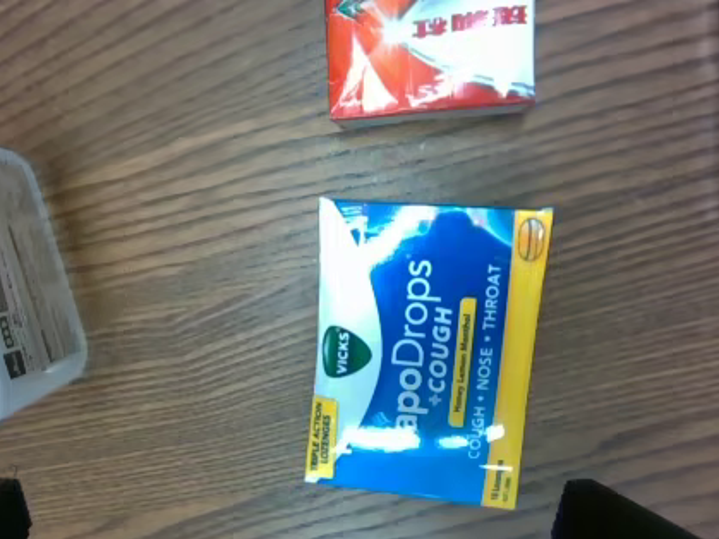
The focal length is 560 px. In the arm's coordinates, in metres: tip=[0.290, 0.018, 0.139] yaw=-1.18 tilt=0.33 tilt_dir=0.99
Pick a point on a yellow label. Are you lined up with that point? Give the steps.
Yellow label: pixel (325, 405)
Where the gripper would land: (345, 353)
Offset right in the image ~ -0.007 m
Offset up in the image ~ -0.021 m
Image right, in the arm's axes = (cos(yaw), sin(yaw)) = (cos(-1.18), sin(-1.18)) = (0.381, -0.925)
Image up, in the arm's axes = (-sin(yaw), cos(yaw)) = (0.925, 0.381)
Move = offset right * image right + offset up * image up = -0.007 * (0.381, -0.925) + (-0.021) * (0.925, 0.381) = (-0.022, -0.002) m
New position = tip + move = (0.290, 0.018) + (-0.022, -0.002) = (0.268, 0.016) m
Distance to move = sqrt((-0.022)**2 + (-0.002)**2) = 0.022 m
Lined up (within 0.02 m)? 0.022 >= 0.02, so no
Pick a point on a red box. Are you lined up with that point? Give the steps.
Red box: pixel (431, 59)
Where the gripper would land: (345, 353)
Offset right in the image ~ 0.027 m
Offset up in the image ~ 0.105 m
Image right, in the arm's axes = (cos(yaw), sin(yaw)) = (cos(-1.18), sin(-1.18)) = (0.381, -0.925)
Image up, in the arm's axes = (-sin(yaw), cos(yaw)) = (0.925, 0.381)
Move = offset right * image right + offset up * image up = 0.027 * (0.381, -0.925) + 0.105 * (0.925, 0.381) = (0.107, 0.015) m
New position = tip + move = (0.290, 0.018) + (0.107, 0.015) = (0.397, 0.033) m
Distance to move = sqrt(0.107**2 + 0.015**2) = 0.108 m
Lined up (within 0.02 m)? 0.108 >= 0.02, so no
